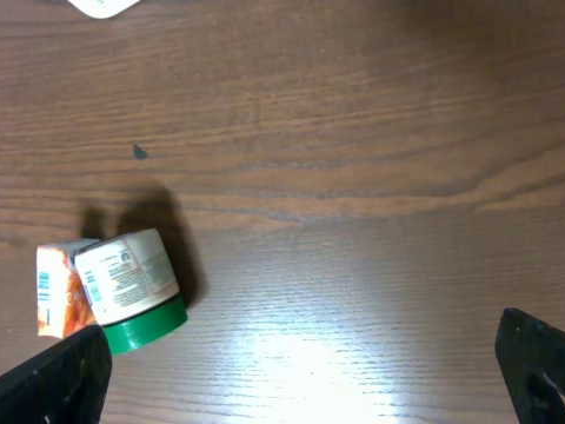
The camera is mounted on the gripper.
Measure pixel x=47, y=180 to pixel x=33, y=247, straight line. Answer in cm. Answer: roughly 6.7 cm
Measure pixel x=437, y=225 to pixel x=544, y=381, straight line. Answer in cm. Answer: roughly 23.4 cm
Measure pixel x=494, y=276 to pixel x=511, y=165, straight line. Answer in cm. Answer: roughly 8.7 cm
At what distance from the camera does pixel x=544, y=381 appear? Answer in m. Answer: roughly 0.078 m
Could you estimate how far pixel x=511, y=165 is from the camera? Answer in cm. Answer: roughly 28.8 cm
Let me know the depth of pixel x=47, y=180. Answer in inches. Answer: roughly 14.3 in
